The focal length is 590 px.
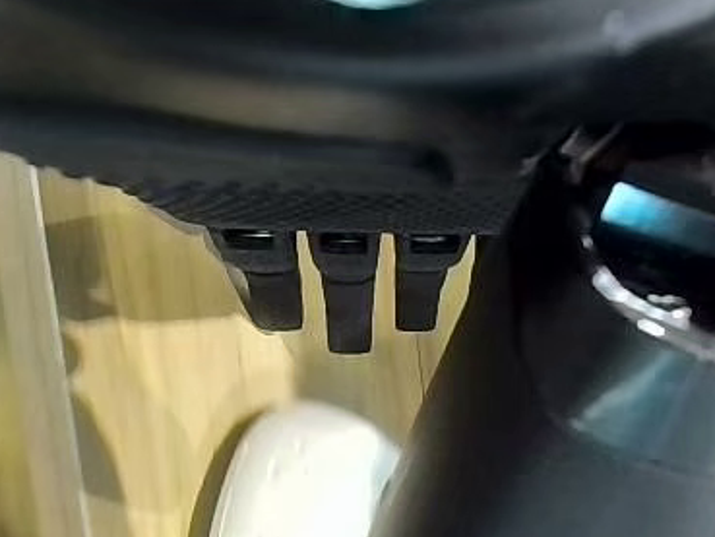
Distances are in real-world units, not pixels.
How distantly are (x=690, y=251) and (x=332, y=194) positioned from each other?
0.04m

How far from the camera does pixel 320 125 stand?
55 millimetres

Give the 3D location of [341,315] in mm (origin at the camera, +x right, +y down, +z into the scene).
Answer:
(-4, 13, 156)

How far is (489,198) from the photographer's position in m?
0.07

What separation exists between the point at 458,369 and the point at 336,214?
0.03 meters

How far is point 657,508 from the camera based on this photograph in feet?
0.20

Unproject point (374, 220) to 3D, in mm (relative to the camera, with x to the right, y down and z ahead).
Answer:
(2, -6, 80)

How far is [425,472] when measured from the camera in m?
0.08

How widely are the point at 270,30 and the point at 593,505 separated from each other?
5.7 centimetres

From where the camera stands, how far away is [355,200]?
73 millimetres

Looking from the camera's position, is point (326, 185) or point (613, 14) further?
point (326, 185)

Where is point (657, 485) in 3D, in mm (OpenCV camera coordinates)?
(32, 23, 59)

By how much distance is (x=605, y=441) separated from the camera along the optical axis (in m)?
0.06

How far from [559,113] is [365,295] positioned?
98mm

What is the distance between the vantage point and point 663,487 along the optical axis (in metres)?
0.06

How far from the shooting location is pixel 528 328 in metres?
0.06

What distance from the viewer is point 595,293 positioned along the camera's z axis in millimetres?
58

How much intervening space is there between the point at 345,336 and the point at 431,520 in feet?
0.30
